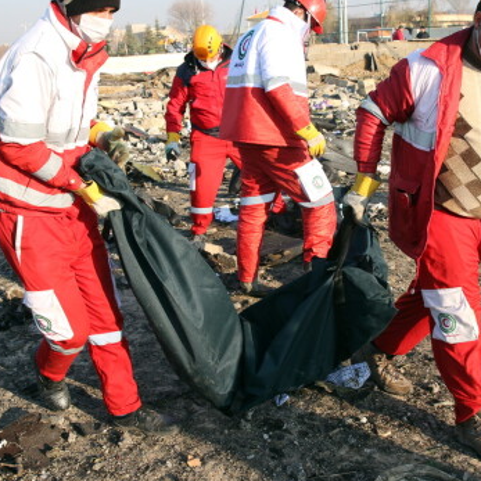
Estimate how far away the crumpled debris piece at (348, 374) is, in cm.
348.4
